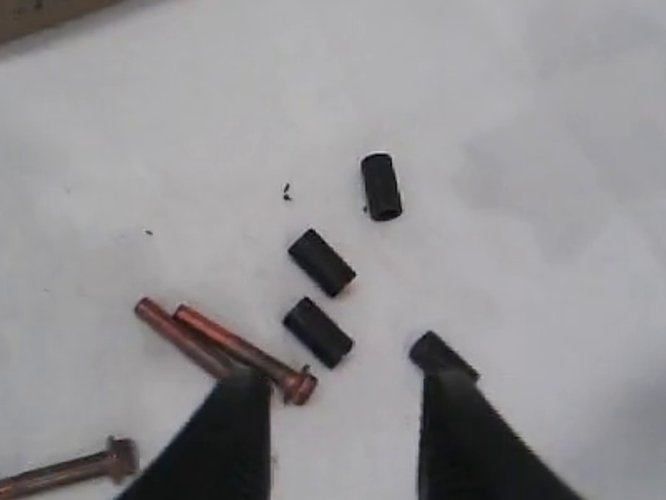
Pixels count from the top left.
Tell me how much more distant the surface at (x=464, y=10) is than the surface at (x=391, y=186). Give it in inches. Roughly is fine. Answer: Roughly 3 inches farther from the camera.
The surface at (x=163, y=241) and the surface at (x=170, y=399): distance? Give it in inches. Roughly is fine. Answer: Straight line: 3 inches.
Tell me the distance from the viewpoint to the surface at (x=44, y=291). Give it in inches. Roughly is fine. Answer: It's roughly 14 inches from the lens.
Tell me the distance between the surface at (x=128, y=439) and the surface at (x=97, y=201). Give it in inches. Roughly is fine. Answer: About 4 inches, straight-line.
